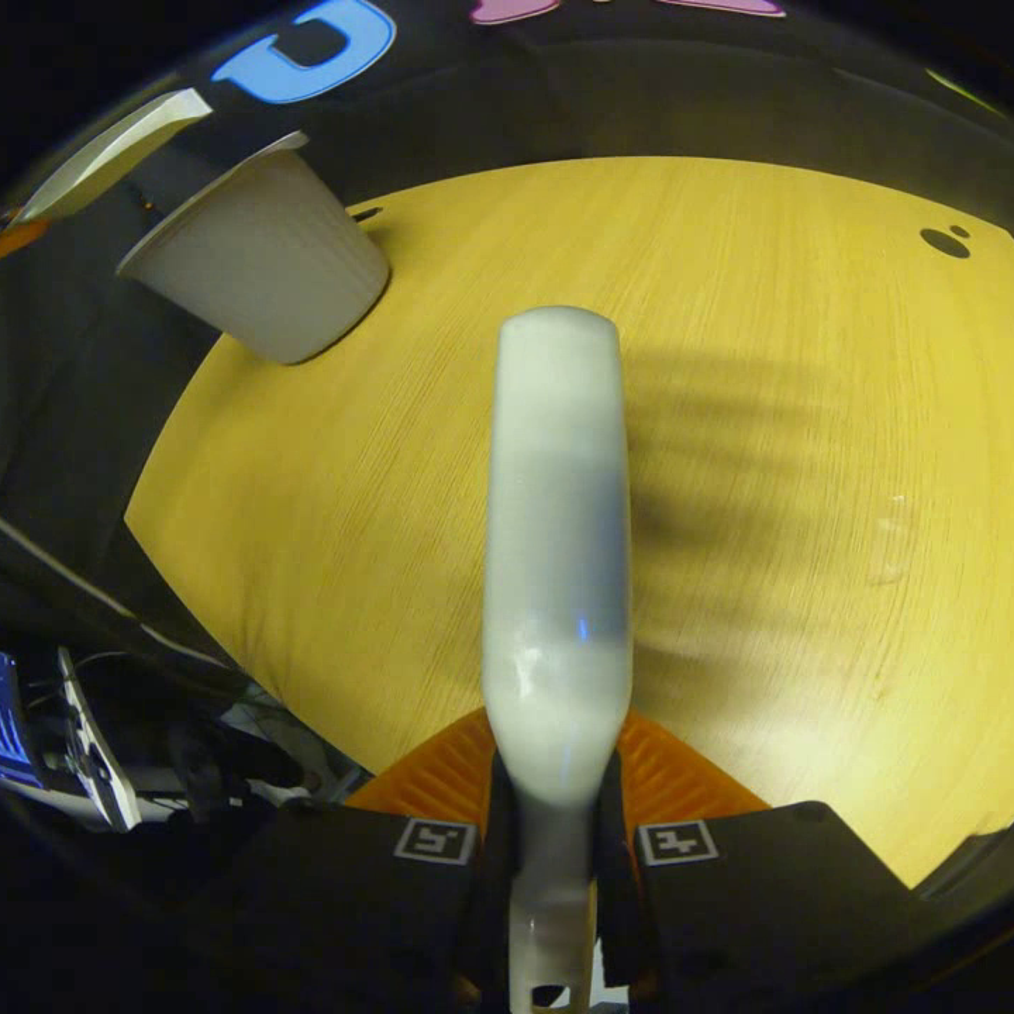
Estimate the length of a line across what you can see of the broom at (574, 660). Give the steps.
Actual span ≈ 3.5 cm
Endpoints: (482, 660), (631, 660)
Span in the image = 631 − 482 = 149 px
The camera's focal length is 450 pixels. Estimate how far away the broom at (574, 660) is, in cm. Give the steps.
Depth = focal length × actual span / span in the image = 450 × 3.5 / 149 = 10.6 cm
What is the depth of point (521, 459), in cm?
10.9
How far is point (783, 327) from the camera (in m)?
0.247
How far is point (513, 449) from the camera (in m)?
0.110
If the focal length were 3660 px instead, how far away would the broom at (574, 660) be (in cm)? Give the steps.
Depth = focal length × actual span / span in the image = 3660 × 3.5 / 149 = 86.0 cm
